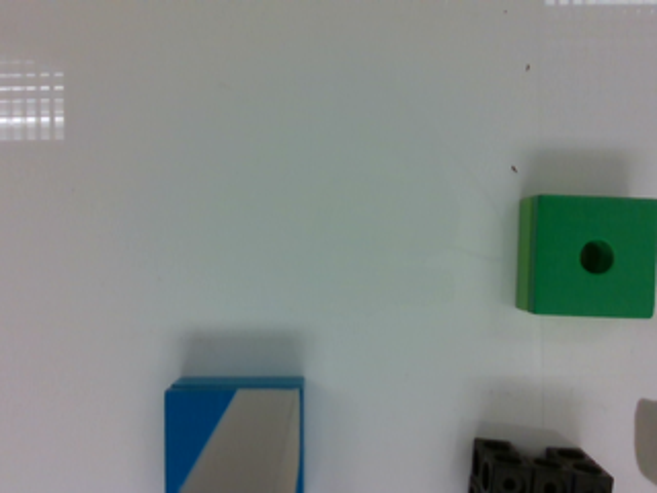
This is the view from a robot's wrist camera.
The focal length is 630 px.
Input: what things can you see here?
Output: a green block with a hole in it, a blue and grey block, a black knobbly piece and part of a grey object at the right edge.
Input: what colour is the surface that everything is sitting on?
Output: white or light grey
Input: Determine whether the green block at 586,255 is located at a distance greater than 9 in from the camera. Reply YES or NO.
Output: YES
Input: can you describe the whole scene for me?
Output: a few objects are spread out on a pale, shiny surface, seen from above. there's a green block with a round hole on the right, a blue and grey block near the bottom, and a black bumpy piece at the bottom edge. some light reflects off the surface near the top, and there are a few tiny dark specks.
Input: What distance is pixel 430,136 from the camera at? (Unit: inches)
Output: 13.4 in.
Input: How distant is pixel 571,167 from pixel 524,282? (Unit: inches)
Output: Somewhere around 2.7 in.
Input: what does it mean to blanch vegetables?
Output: boil briefly, then cool in ice water
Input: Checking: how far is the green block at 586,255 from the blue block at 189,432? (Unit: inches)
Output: Roughly 8.6 in in a straight line.
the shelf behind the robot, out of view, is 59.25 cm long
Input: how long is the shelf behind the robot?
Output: 59.25 cm
